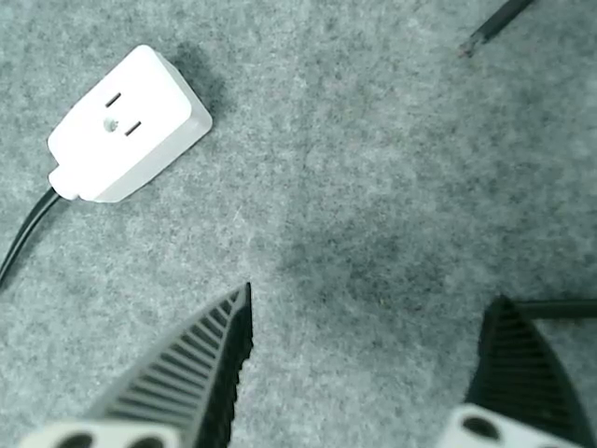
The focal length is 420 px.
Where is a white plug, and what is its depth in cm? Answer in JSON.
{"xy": [142, 117], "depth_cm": 10.8}
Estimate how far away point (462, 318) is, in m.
0.12
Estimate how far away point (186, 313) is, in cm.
12.5
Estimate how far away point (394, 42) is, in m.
0.12
